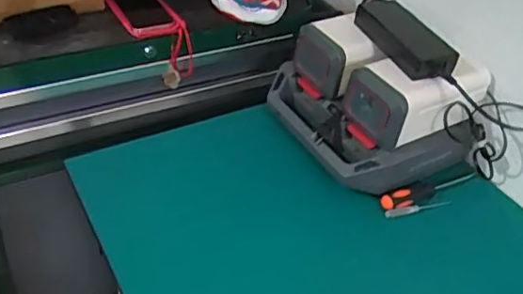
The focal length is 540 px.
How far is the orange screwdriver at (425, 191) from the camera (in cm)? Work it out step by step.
Edges: (379, 200), (475, 174)
True span across the line of sight ≈ 15.0 cm
Apparent span = √((475 - 379)² + (200 - 174)²) = 99 px
Depth = focal length × true span / apparent span = 540 × 15.0 / 99 = 81.8 cm
